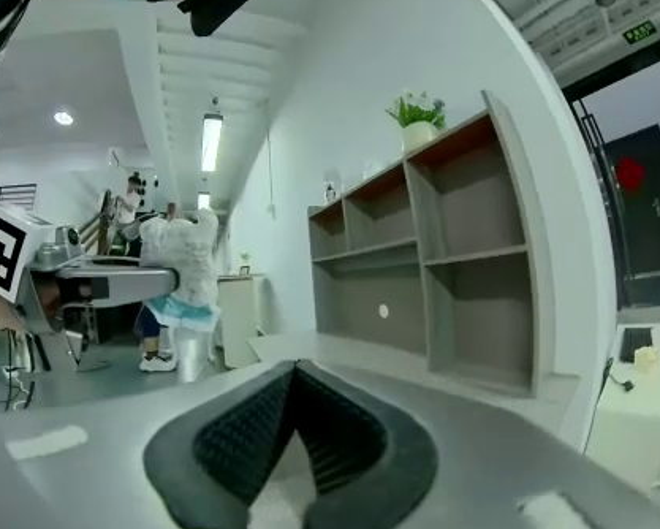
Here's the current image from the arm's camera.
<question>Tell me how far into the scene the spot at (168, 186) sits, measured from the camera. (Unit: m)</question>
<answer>3.263</answer>
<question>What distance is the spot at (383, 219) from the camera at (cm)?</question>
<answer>86.8</answer>
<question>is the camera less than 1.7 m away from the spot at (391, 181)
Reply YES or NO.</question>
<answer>YES</answer>
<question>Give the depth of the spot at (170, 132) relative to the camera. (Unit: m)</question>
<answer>2.298</answer>
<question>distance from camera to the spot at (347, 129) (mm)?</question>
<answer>1019</answer>
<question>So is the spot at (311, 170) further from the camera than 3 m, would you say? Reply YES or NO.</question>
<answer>NO</answer>
